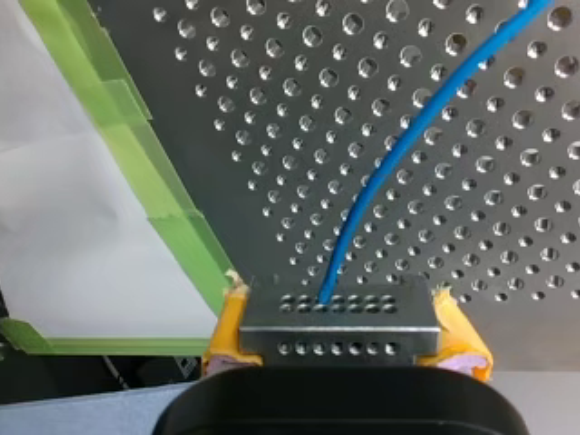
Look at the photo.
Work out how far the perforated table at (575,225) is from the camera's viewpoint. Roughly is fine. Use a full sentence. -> The distance between the lens and the perforated table at (575,225) is 26 centimeters.
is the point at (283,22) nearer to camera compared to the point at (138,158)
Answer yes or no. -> Yes.
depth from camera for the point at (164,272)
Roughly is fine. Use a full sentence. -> The scene depth at the point at (164,272) is 41 centimeters.
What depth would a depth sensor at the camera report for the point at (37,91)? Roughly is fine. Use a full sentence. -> The distance from the camera to the point at (37,91) is 34 centimeters.
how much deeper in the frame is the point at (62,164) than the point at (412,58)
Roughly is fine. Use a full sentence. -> Relative to the camera, the point at (62,164) is deeper than the point at (412,58) by 14 centimeters.
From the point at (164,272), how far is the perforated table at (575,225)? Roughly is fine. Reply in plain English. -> Straight-line distance, the point at (164,272) to the perforated table at (575,225): 28 centimeters.
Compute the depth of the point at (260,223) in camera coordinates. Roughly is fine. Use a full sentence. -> From the lens, the point at (260,223) is about 34 centimeters away.
